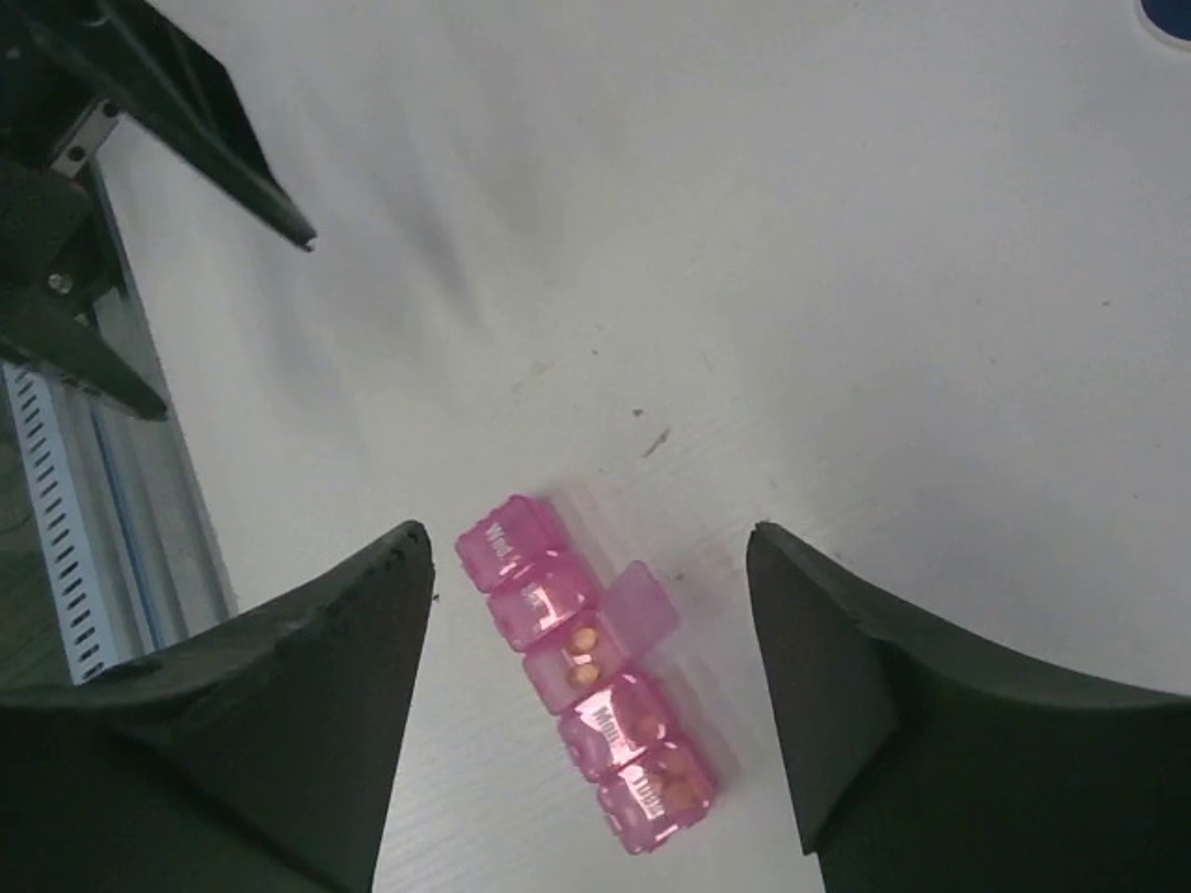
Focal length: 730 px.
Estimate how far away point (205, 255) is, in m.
0.424
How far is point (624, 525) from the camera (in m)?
0.308
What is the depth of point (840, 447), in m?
0.283
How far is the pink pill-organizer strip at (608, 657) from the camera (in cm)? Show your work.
True size ≈ 14.1 cm
Endpoints: (516, 495), (700, 819)
Size in pixels = √((700 − 516)² + (819 − 495)²) = 373 px
Depth = focal length × true size ÷ size in pixels = 730 × 14.1 ÷ 373 = 27.6 cm
